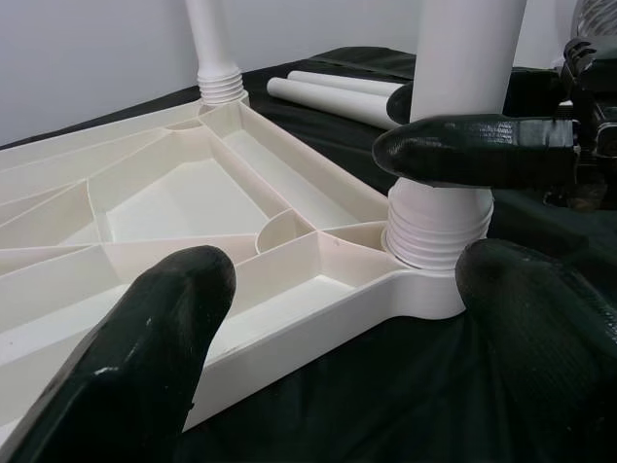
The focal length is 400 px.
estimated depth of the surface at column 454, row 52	13 cm
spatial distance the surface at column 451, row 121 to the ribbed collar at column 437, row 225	5 cm
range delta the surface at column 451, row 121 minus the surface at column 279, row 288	-8 cm
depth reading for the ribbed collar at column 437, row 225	16 cm
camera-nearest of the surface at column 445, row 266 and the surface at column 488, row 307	the surface at column 488, row 307
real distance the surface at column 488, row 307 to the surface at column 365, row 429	9 cm
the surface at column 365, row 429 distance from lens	15 cm
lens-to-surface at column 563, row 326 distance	6 cm
